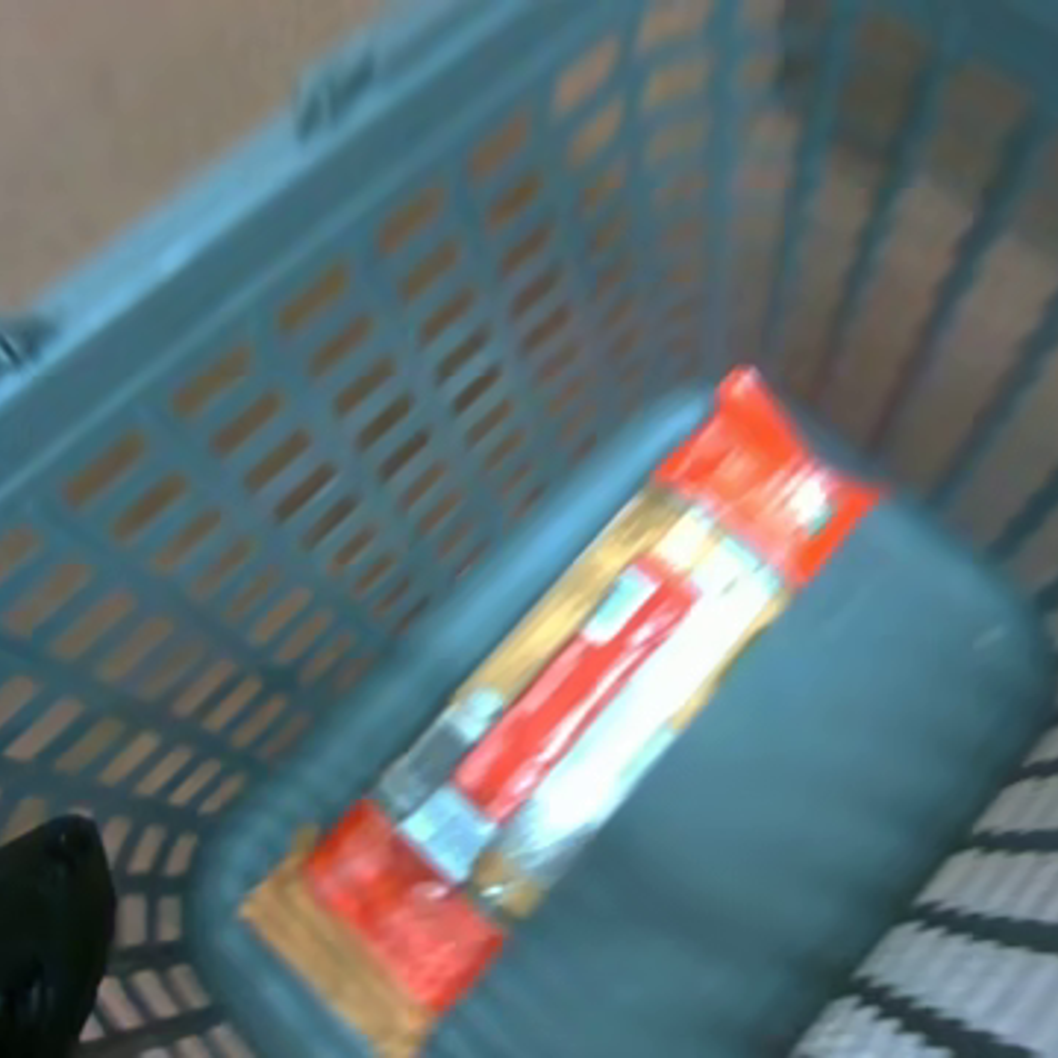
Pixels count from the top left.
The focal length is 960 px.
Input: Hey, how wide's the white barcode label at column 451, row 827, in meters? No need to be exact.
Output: 0.03 metres
